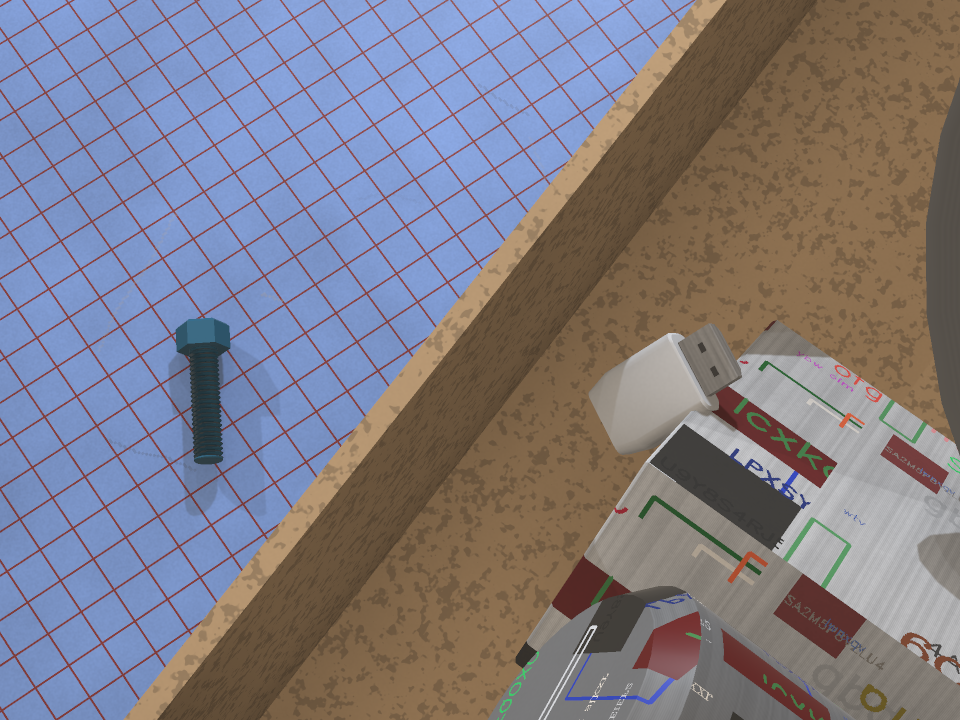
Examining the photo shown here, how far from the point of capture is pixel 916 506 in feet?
1.589

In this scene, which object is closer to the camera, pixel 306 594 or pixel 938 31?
pixel 306 594

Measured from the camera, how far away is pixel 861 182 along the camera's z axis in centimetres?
58.8

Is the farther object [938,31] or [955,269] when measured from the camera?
[938,31]

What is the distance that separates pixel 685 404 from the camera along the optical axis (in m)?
0.472

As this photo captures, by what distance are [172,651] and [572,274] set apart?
5.60 inches

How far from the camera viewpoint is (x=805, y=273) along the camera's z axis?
1.899 ft

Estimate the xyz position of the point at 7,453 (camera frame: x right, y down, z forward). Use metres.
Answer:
(-0.126, 0.025, 0.559)

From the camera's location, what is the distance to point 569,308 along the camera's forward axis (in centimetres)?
55.9

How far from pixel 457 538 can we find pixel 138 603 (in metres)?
0.085

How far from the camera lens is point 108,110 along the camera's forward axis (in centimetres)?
59.0

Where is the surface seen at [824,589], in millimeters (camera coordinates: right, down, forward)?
(72, 48, 438)

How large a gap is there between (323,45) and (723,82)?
0.121 meters

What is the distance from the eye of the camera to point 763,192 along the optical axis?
0.586 meters

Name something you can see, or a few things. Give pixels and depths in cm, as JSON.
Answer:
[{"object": "bolt", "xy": [204, 382], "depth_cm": 55.7}]

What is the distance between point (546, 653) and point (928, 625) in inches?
3.46

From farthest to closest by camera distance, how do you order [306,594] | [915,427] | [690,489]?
[915,427], [306,594], [690,489]

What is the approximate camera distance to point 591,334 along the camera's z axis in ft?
1.875
